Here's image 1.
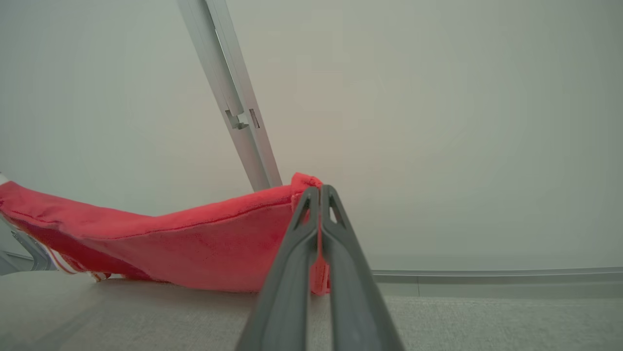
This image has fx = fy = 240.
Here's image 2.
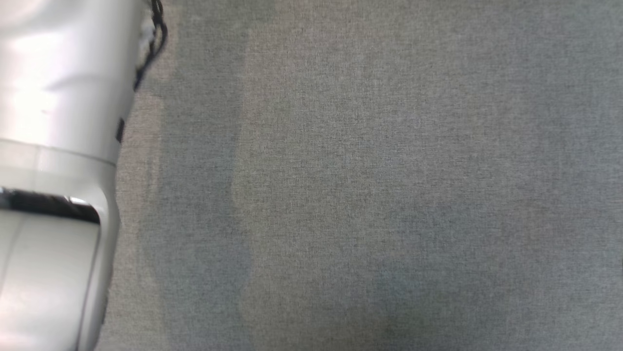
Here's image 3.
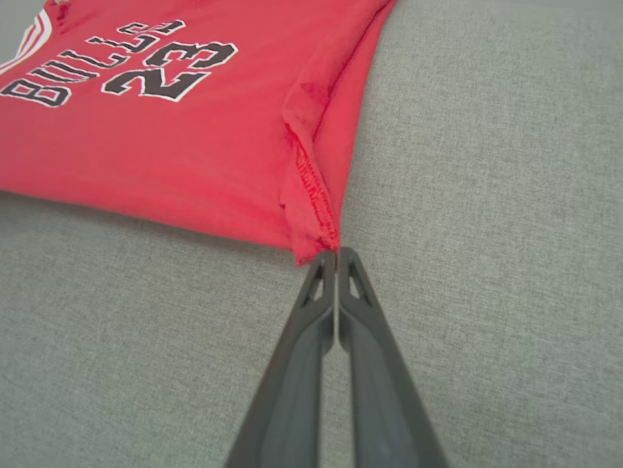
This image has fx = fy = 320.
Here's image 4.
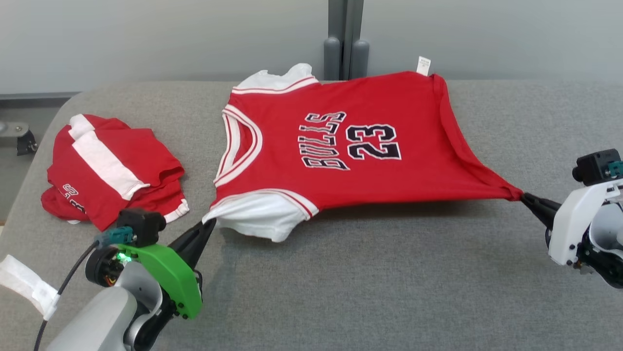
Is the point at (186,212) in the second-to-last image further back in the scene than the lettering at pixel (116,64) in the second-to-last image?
no
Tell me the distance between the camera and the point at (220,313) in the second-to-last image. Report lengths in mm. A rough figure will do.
187 mm
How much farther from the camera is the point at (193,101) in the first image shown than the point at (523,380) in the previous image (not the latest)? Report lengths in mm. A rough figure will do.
288 mm
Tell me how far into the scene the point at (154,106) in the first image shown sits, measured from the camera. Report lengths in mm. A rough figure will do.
456 mm
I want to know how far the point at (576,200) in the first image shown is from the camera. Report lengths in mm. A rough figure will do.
400 mm
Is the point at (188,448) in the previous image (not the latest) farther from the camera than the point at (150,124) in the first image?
no
